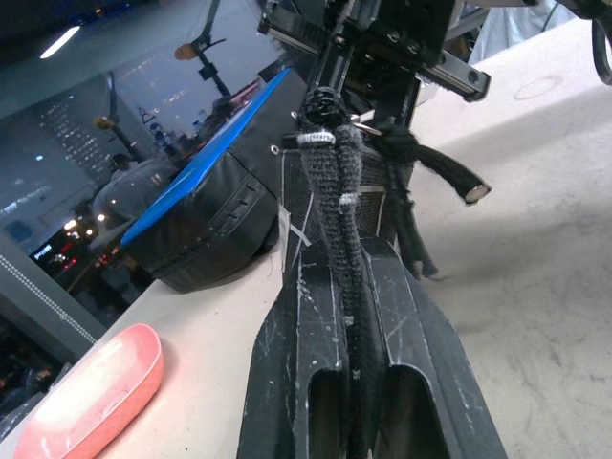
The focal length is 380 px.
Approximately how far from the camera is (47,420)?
1.167 feet

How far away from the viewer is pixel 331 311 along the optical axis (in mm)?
65

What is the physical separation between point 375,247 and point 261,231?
1.164ft

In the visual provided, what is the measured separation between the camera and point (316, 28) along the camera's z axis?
0.167 meters

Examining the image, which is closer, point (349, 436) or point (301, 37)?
point (349, 436)

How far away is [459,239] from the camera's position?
0.887 ft

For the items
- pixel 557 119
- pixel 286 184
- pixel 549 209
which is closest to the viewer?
pixel 286 184

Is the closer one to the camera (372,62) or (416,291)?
(416,291)

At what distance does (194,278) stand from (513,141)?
0.372 meters

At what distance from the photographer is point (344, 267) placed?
72 mm

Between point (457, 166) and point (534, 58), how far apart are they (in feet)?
1.361

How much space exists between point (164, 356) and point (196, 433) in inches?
5.71

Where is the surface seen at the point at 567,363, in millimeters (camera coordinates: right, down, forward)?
(115, 58, 164)

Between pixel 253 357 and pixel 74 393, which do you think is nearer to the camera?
pixel 253 357

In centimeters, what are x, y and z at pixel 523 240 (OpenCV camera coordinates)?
(13.6, 0.5, 23.4)

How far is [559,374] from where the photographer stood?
16.3cm

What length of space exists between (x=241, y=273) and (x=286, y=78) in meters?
0.305

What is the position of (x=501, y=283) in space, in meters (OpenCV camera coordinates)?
(0.114, 0.030, 0.218)

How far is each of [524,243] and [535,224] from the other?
0.018 metres

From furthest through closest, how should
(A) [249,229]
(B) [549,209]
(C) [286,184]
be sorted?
(A) [249,229], (B) [549,209], (C) [286,184]

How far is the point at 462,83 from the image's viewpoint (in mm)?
195

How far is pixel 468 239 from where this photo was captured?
0.869 feet

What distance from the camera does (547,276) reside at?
0.204 meters
